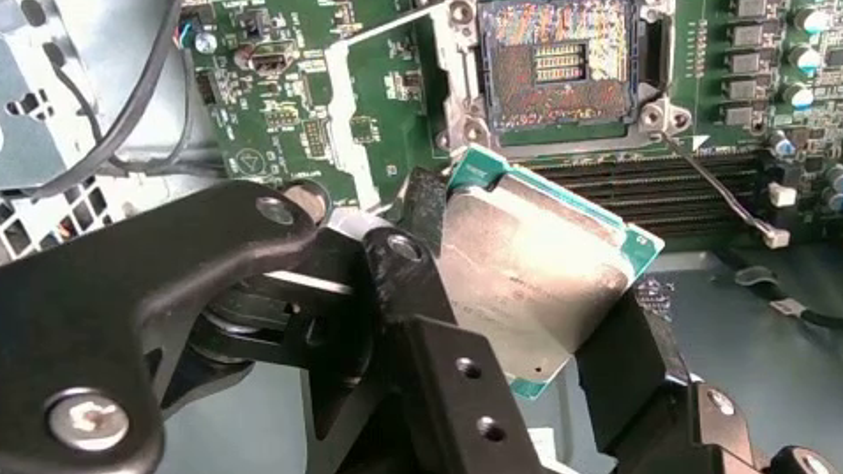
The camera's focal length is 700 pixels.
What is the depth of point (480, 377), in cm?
8.8
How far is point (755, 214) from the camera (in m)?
0.300
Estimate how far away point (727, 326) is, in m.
0.281
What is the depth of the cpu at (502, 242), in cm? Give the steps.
Actual size ≈ 4.2 cm
Opposite edges: (446, 195), (597, 323)
Size in pixels = √((597 - 446)² + (323 - 195)²) = 198 px
Depth = focal length · actual size / size in pixels = 700 · 4.2 / 198 = 14.8 cm
